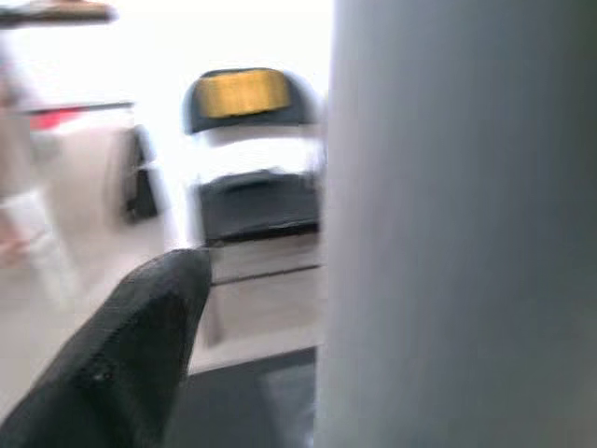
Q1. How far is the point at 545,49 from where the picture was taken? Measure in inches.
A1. 2 in

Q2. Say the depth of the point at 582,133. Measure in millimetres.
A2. 51 mm

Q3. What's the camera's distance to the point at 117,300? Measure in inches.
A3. 3 in

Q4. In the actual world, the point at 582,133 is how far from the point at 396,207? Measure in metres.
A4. 0.03 m

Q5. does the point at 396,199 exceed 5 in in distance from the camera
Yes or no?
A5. no

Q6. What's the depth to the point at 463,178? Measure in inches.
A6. 2 in

